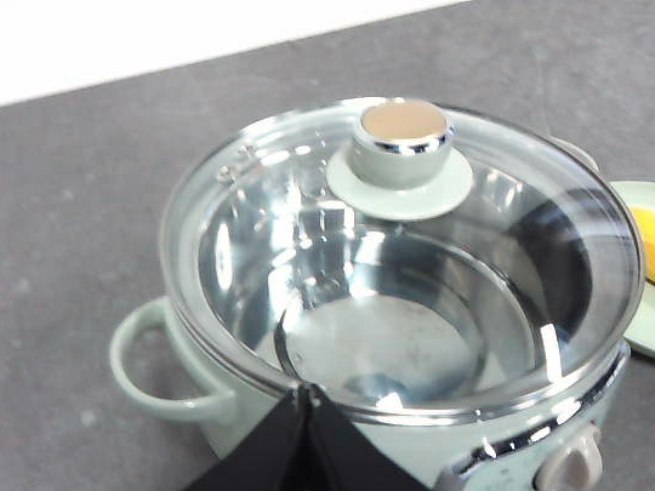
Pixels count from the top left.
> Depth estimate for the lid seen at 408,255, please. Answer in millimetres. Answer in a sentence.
The z-distance from the camera to the lid seen at 408,255 is 401mm.
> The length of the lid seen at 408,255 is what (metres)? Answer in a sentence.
From one end to the other, the lid seen at 408,255 is roughly 0.237m.
